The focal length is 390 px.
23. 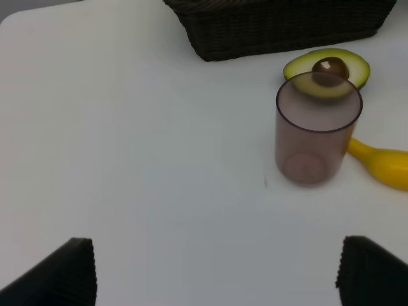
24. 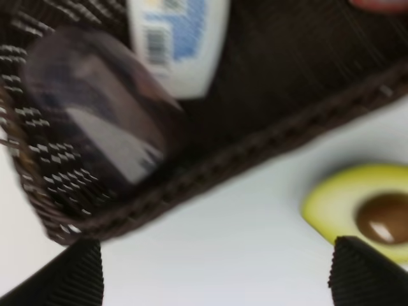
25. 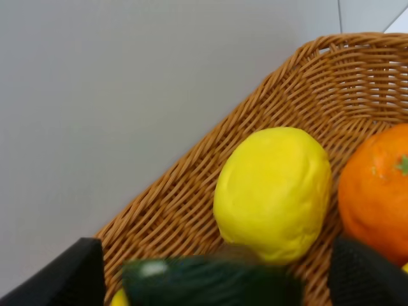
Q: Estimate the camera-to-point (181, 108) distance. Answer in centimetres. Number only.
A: 23.9
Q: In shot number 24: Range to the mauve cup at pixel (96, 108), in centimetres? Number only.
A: 22.9
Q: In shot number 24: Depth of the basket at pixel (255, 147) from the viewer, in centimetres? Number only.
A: 18.8
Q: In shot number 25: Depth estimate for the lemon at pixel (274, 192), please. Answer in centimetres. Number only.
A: 19.2
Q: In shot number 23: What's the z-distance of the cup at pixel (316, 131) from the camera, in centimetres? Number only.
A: 29.5
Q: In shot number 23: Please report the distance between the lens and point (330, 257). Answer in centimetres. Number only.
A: 33.0
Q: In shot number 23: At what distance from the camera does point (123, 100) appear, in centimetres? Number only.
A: 45.1
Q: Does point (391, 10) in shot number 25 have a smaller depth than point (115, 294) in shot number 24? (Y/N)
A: N
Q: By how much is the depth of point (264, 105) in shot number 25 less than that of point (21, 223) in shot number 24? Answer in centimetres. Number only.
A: 7.2
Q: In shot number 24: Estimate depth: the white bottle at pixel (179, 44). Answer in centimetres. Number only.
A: 24.6
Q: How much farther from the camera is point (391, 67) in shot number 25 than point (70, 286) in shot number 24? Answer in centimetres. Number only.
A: 16.3
